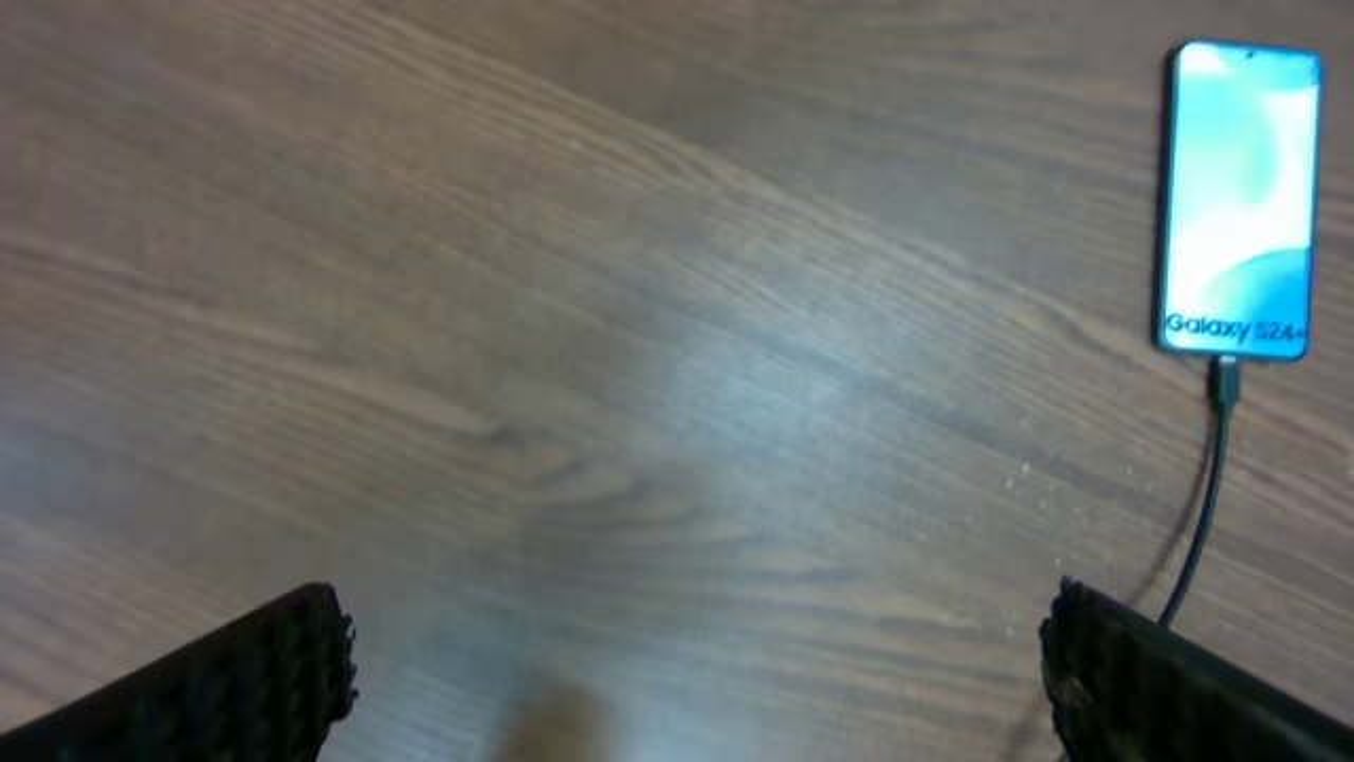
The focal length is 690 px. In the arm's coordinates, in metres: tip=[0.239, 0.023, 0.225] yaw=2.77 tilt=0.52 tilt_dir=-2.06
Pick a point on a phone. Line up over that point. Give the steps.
Phone: pixel (1242, 115)
Going straight down, the gripper lands at: (642, 484)
Gap right in the image: about 0.298 m
Gap up in the image: about 0.186 m
Image right, in the arm's axes = (cos(yaw), sin(yaw)) = (cos(2.77), sin(2.77)) = (-0.932, 0.363)
Image up, in the arm's axes = (-sin(yaw), cos(yaw)) = (-0.363, -0.932)
Move = gap right * image right + gap up * image up = 0.298 * (-0.932, 0.363) + 0.186 * (-0.363, -0.932) = (-0.345, -0.065) m
New position = tip + move = (0.239, 0.023) + (-0.345, -0.065) = (-0.106, -0.042) m
Length of the move = sqrt((-0.345)^2 + (-0.065)^2) = 0.351 m
Already lined up (within 0.02 m)? 0.351 >= 0.02, so no
